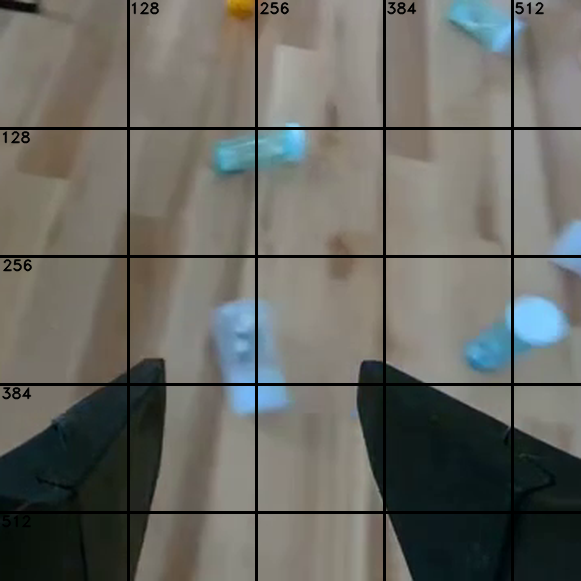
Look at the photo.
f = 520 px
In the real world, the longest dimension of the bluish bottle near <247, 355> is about 7 cm.
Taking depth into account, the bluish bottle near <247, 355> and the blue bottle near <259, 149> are 16 cm apart.
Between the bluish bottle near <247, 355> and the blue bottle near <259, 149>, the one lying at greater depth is the blue bottle.
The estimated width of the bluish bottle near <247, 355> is 4 cm.
